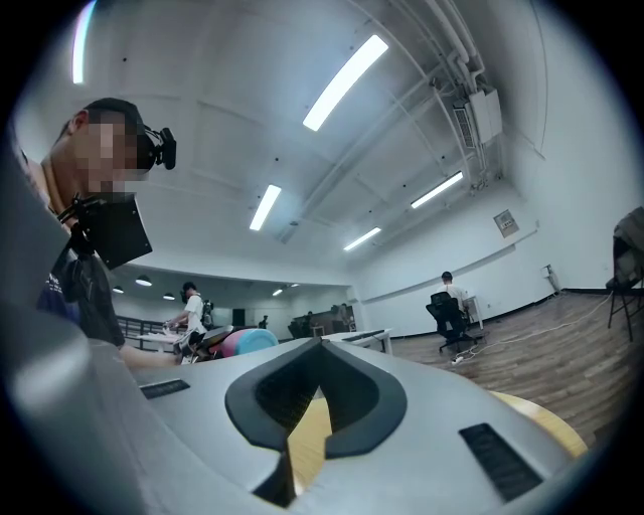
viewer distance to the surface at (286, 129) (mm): 2168
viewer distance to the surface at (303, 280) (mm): 5261
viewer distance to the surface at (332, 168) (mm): 3060
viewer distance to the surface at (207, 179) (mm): 2769
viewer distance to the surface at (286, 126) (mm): 2115
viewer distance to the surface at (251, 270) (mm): 4237
